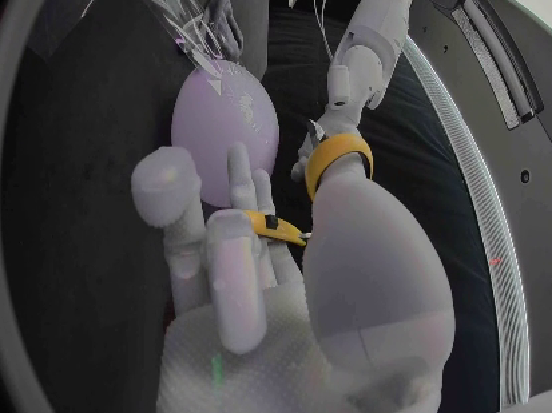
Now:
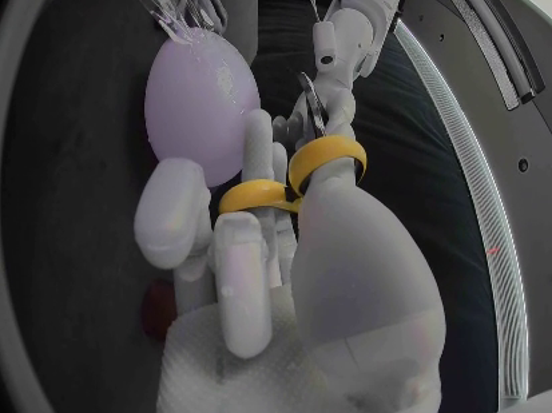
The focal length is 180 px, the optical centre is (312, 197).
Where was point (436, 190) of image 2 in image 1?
[439, 202]
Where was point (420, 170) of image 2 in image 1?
[423, 182]
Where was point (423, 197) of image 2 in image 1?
[426, 208]
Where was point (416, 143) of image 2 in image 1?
[420, 155]
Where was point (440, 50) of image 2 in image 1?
[444, 61]
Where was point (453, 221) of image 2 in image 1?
[456, 232]
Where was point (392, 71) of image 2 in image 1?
[396, 83]
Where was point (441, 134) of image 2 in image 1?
[445, 145]
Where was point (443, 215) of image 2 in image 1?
[445, 227]
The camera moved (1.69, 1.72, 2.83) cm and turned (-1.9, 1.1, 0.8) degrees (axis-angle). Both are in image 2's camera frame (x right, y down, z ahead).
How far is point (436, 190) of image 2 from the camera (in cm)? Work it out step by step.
Same point in image 1: (439, 202)
Lens distortion: too large to triangulate
Depth ≈ 109.2 cm
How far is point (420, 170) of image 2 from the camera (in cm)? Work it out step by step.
Same point in image 1: (423, 182)
Lens distortion: too large to triangulate
Depth ≈ 111.5 cm
